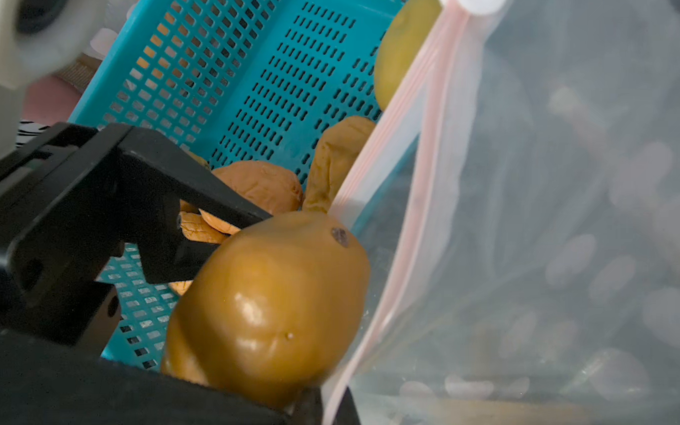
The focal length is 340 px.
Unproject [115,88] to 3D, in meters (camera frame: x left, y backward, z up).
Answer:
(0.189, -0.272, 0.097)

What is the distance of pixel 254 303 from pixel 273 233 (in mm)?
20

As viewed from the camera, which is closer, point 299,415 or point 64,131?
point 299,415

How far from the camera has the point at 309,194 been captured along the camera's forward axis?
233mm

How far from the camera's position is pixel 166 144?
0.13 m

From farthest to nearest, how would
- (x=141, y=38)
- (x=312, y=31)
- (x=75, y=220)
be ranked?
1. (x=312, y=31)
2. (x=141, y=38)
3. (x=75, y=220)

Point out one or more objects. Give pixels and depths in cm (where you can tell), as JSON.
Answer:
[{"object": "teal basket", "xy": [216, 43], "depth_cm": 31.5}, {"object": "zipper bag", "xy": [580, 203]}]

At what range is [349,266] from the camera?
101 mm

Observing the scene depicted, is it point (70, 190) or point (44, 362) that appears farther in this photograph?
point (70, 190)

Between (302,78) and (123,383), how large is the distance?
0.957 feet

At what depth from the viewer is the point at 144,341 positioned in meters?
0.22

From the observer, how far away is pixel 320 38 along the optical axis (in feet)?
1.04

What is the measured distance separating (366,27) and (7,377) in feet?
1.04

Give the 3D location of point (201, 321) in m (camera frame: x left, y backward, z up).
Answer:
(0.039, -0.092, -0.028)

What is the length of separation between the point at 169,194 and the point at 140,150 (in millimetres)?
18

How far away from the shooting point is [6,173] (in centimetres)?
9.2

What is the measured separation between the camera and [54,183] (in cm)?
9.3

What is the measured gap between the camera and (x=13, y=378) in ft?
0.19
